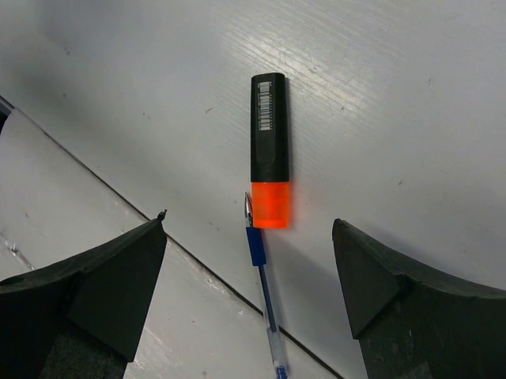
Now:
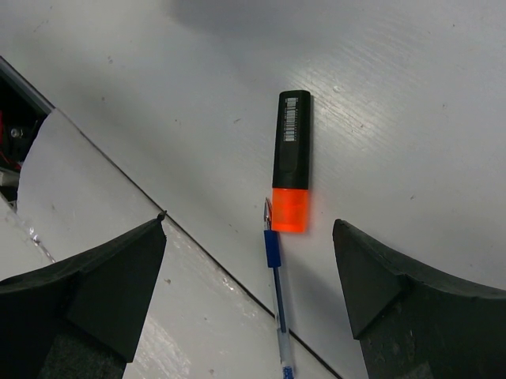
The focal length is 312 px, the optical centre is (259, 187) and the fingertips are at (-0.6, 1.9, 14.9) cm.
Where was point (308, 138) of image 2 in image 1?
[285, 125]
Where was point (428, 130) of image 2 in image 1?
[415, 109]
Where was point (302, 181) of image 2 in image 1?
[282, 173]
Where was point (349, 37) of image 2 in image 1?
[324, 9]
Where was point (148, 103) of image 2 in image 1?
[112, 97]
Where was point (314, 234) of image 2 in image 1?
[298, 228]
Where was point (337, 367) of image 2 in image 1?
[333, 363]
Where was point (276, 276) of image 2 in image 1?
[262, 275]
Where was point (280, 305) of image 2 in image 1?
[268, 303]
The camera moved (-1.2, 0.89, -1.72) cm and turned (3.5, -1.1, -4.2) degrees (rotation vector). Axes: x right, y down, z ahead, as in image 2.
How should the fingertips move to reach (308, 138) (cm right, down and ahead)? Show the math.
Match in image 1: (285, 125)
Lens distortion: small
Without the rotation = (285, 125) rotated by (-3.5, 1.1, 4.2) degrees = (294, 147)
Parallax in x = 294 − 308 = -14 px
Pixels from centre = 294 − 259 = 35 px
Depth = (focal length × move right − pixels from centre × move ahead) ÷ parallax = (312 × (-1.2) − 35 × (-1.72)) ÷ (-14) = (-374.4 − (-60.2)) ÷ (-14) = -314.2 ÷ (-14) = 22.4 cm
Right of the camera = (x − centre x) × depth ÷ focal length = (308 − 259) × 22.4 ÷ 312 = 3.5 cm
Down from the camera = (y − centre y) × depth ÷ focal length = (138 − 187) × 22.4 ÷ 312 = -3.5 cm
Offset = (right, down, depth) − fingertips = (3.5, -3.5, 22.4) − (-0.6, 1.9, 14.9) = (4.1, -5.4, 7.5) cm
Between the fingers? no
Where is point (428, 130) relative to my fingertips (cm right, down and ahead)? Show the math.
Match in image 1: (415, 109)
Lens distortion: small
Without the rotation = (415, 109) rotated by (-3.5, 1.1, 4.2) degrees = (425, 140)
Parallax in y = 140 − 130 = 10 px
Pixels from centre = 140 − 187 = -47 px
Depth = (focal length × move down − pixels from centre × move ahead) ÷ parallax = (312 × 0.89 − (-47) × (-1.72)) ÷ 10 = (277.68 − 80.84) ÷ 10 = 196.84 ÷ 10 = 19.7 cm
Right of the camera = (x − centre x) × depth ÷ focal length = (428 − 259) × 19.7 ÷ 312 = 10.7 cm
Down from the camera = (y − centre y) × depth ÷ focal length = (130 − 187) × 19.7 ÷ 312 = -3.6 cm
Offset = (right, down, depth) − fingertips = (10.7, -3.6, 19.7) − (-0.6, 1.9, 14.9) = (11.3, -5.5, 4.8) cm
Between the fingers? no
